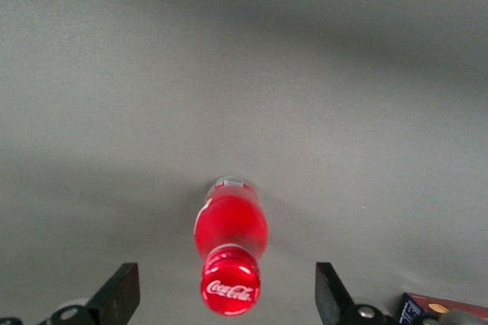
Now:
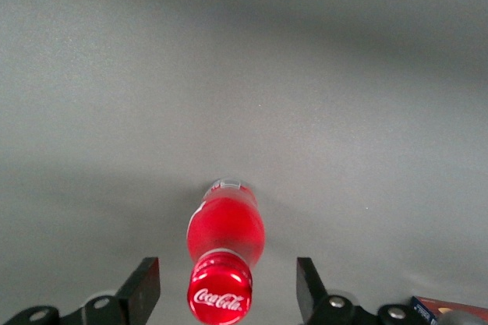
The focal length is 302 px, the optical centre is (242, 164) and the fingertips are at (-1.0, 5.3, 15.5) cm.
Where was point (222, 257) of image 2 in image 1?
[232, 251]
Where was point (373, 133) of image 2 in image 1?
[371, 136]
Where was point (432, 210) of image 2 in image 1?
[425, 210]
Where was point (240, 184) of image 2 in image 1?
[243, 182]
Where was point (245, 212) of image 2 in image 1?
[250, 210]
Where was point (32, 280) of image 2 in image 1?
[37, 271]
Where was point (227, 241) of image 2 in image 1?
[235, 236]
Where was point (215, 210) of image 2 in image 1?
[222, 207]
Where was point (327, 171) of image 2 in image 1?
[326, 171]
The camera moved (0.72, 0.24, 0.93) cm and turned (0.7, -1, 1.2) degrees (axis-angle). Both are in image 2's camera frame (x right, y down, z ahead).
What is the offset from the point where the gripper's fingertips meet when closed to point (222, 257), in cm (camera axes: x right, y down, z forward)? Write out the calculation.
In image 1: (232, 251)
Lens distortion: small
With the camera's turn undone = (232, 251) rotated by (-0.7, 1, -1.2) degrees = (239, 255)
Disparity in x = 239 - 222 = 17 px
Pixels from centre = 239 - 242 = -3 px
Depth = (focal length * move right - pixels from centre * move ahead) / disparity = (302 * 0.72 - (-3) * 0.93) / 17 = (217.44 - (-2.79)) / 17 = 220.23 / 17 = 13.0 cm
Right of the camera = (x - centre x) * depth / focal length = (222 - 242) * 13.0 / 302 = -0.9 cm
Down from the camera = (y - centre y) * depth / focal length = (257 - 164) * 13.0 / 302 = 4.0 cm
From the fingertips = (right, down, depth) - fingertips = (-0.9, 4.0, 13.0) - (-1.0, 5.3, 15.5) = (0.1, -1.3, -2.5) cm
Between the fingers? maybe
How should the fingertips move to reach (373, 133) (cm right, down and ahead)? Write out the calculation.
In image 1: (371, 136)
Lens distortion: small
With the camera's turn undone = (371, 136) rotated by (-0.7, 1, -1.2) degrees = (377, 137)
Disparity in x = 377 - 373 = 4 px, too small to triangulate
Estimated depth ≈ 29.2 cm
Right of the camera = (x - centre x) * depth / focal length = (373 - 242) * 29.2 / 302 = 12.7 cm
Down from the camera = (y - centre y) * depth / focal length = (133 - 164) * 29.2 / 302 = -3.0 cm
From the fingertips = (right, down, depth) - fingertips = (12.7, -3.0, 29.2) - (-1.0, 5.3, 15.5) = (13.7, -8.3, 13.7) cm
Between the fingers? no
